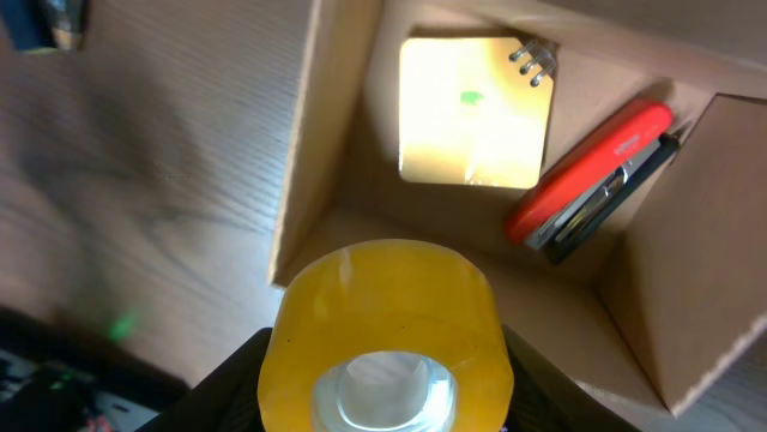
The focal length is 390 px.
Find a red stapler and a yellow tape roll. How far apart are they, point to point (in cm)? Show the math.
Red stapler: at (586, 174), depth ≈ 20.4 cm
Yellow tape roll: at (386, 330), depth ≈ 6.3 cm
Offset in the image plane ≈ 11.5 cm
Depth offset = 20.4 - 6.3 = 14.1 cm
Straight-line distance = sqrt(offset in the image plane^2 + depth offset^2) = sqrt(11.5^2 + 14.1^2) = 18.2 cm
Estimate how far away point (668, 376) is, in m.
0.172
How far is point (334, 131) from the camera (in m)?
0.196
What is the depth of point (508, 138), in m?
0.212
